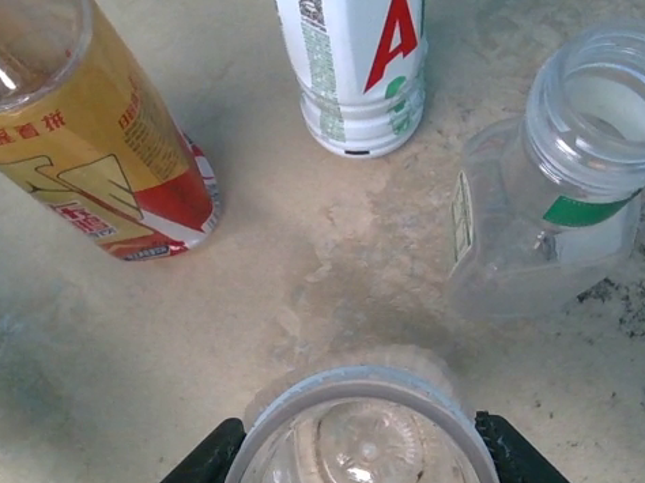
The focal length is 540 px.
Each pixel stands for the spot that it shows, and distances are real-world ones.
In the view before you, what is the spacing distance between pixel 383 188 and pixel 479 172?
110 mm

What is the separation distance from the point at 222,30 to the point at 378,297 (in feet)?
0.634

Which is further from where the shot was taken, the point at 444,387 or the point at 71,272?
the point at 71,272

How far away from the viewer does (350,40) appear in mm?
204

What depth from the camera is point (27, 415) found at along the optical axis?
27.5cm

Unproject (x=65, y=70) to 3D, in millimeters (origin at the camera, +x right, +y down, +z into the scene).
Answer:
(-78, -52, 168)

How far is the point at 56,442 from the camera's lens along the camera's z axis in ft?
0.882

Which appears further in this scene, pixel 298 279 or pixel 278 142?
pixel 278 142

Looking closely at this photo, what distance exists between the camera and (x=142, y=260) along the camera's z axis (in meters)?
0.294

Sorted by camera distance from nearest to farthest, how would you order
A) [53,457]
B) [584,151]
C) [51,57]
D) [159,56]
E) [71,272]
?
[584,151] → [51,57] → [53,457] → [71,272] → [159,56]

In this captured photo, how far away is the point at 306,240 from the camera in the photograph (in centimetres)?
28.7

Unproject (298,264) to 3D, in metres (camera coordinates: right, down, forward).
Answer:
(-0.012, 0.012, 0.284)

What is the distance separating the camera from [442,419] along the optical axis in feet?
0.269

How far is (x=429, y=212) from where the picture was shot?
0.284 meters

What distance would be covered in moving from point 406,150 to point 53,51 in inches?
7.20

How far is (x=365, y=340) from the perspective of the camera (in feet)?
0.875

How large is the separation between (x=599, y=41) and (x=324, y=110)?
147 mm
